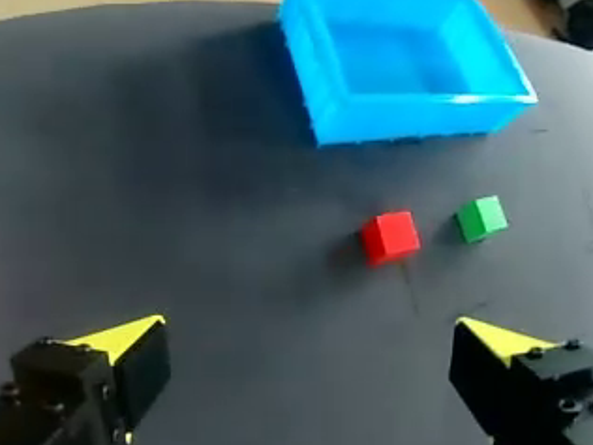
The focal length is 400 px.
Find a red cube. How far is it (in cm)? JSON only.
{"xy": [395, 237], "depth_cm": 27.9}
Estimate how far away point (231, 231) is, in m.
0.276
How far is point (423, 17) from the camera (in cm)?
42.7
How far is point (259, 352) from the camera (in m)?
0.240
